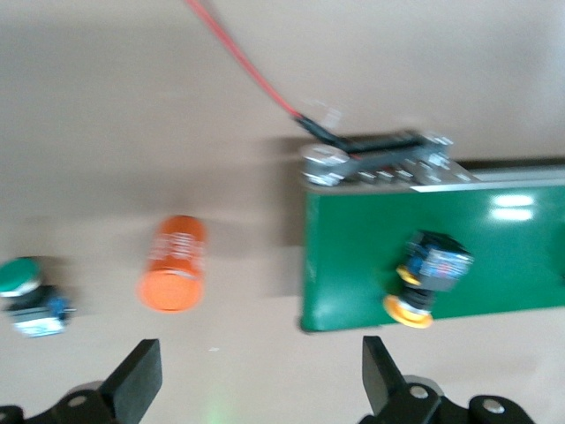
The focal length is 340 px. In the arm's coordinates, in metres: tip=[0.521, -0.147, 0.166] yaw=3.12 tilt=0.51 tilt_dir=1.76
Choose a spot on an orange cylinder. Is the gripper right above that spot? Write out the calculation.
Orange cylinder: at (171, 286)
Where the gripper would land: (249, 180)
Offset right in the image ≈ -0.066 m
Offset up in the image ≈ -0.045 m
Image right, in the arm's axes = (cos(yaw), sin(yaw)) = (cos(3.12), sin(3.12)) = (-1.000, 0.022)
Image up, in the arm's axes = (-sin(yaw), cos(yaw)) = (-0.022, -1.000)
Move = offset right × image right + offset up × image up = -0.066 × (-1.000, 0.022) + (-0.045) × (-0.022, -1.000) = (0.067, 0.044) m
Target = tip + move = (0.521, -0.147) + (0.067, 0.044) = (0.588, -0.103) m
Distance to move = √(0.067² + 0.044²) = 0.080 m
Lined up (within 0.02 m)? 0.080 ≥ 0.02, so no
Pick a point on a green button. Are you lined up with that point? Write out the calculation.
Green button: at (18, 271)
Where the gripper would land: (249, 180)
Offset right in the image ≈ -0.214 m
Offset up in the image ≈ -0.064 m
Image right, in the arm's axes = (cos(yaw), sin(yaw)) = (cos(3.12), sin(3.12)) = (-1.000, 0.022)
Image up, in the arm's axes = (-sin(yaw), cos(yaw)) = (-0.022, -1.000)
Move = offset right × image right + offset up × image up = -0.214 × (-1.000, 0.022) + (-0.064) × (-0.022, -1.000) = (0.215, 0.059) m
Target = tip + move = (0.521, -0.147) + (0.215, 0.059) = (0.736, -0.088) m
Distance to move = √(0.215² + 0.059²) = 0.223 m
Lined up (within 0.02 m)? 0.223 ≥ 0.02, so no
